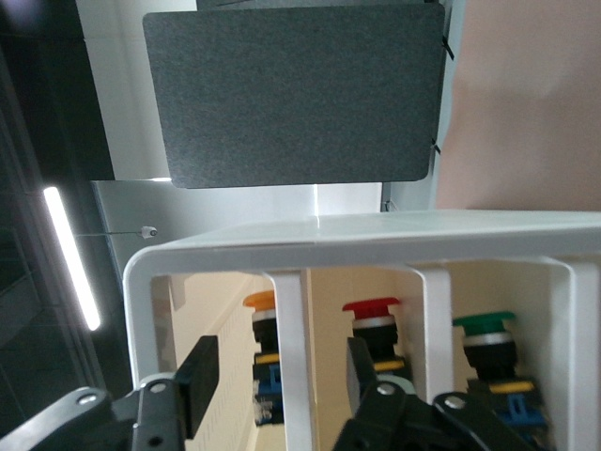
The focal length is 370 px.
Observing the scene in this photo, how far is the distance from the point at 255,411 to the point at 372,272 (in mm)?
109

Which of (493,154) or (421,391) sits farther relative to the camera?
(493,154)

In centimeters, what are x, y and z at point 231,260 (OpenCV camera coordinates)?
(-3.1, 1.3, 15.6)

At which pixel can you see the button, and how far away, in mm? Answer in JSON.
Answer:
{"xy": [264, 350], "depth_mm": 222}

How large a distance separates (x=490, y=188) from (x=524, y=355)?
0.854 feet

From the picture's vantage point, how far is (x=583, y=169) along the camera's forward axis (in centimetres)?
27.9

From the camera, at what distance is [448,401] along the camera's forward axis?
106 mm

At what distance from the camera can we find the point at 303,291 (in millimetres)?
164

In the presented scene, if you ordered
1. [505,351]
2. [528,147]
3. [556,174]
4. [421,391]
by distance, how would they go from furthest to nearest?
[528,147], [556,174], [505,351], [421,391]

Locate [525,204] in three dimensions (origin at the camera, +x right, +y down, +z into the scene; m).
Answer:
(0.219, -0.025, 0.357)

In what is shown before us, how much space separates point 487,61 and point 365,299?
1.139 feet

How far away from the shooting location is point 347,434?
8.6 cm

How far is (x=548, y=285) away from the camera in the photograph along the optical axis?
7.18 inches

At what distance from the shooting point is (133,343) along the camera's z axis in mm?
159

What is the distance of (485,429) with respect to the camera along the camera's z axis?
0.309 feet

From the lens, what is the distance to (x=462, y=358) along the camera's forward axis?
228 millimetres

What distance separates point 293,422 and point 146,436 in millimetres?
95

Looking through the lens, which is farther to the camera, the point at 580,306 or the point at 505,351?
the point at 505,351
